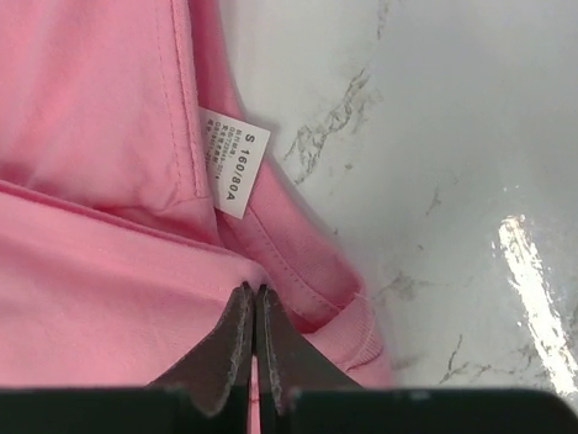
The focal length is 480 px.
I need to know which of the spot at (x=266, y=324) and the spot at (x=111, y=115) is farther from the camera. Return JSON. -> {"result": "spot at (x=111, y=115)"}
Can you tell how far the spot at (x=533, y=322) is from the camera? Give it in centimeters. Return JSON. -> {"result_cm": 14}
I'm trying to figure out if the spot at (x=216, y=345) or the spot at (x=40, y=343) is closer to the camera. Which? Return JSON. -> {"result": "spot at (x=216, y=345)"}
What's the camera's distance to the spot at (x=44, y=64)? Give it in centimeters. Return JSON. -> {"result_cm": 17}
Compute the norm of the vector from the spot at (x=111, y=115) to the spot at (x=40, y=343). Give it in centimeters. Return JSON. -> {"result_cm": 9}
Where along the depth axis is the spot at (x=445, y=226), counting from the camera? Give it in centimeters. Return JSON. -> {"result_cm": 15}
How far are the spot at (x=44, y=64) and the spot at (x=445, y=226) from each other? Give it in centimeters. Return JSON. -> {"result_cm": 15}
